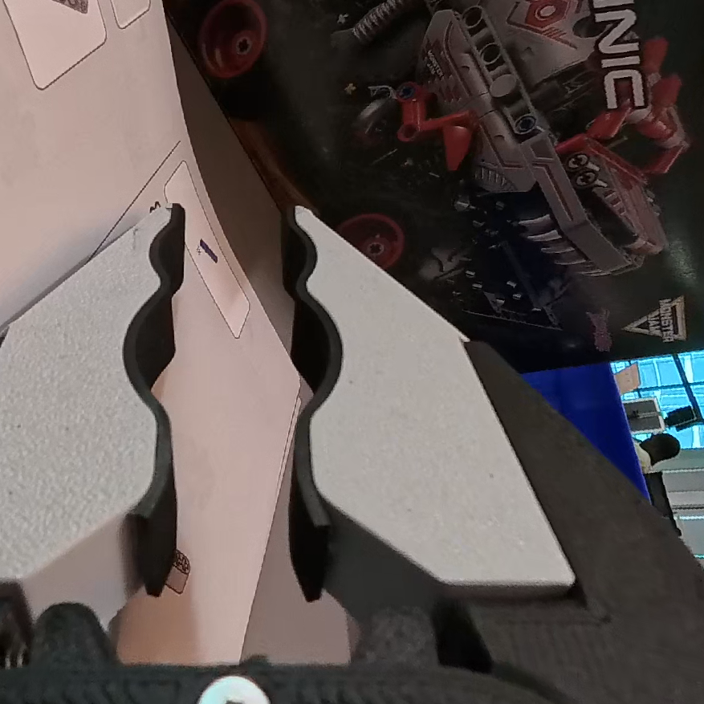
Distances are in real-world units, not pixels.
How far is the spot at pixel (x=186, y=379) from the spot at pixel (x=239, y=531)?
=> 0.045 m.
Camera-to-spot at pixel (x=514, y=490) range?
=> 0.079 m.
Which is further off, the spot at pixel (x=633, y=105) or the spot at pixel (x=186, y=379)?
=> The spot at pixel (x=633, y=105).
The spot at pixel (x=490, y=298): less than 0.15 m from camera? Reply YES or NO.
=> NO.
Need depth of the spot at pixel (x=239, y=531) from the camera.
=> 0.178 m.
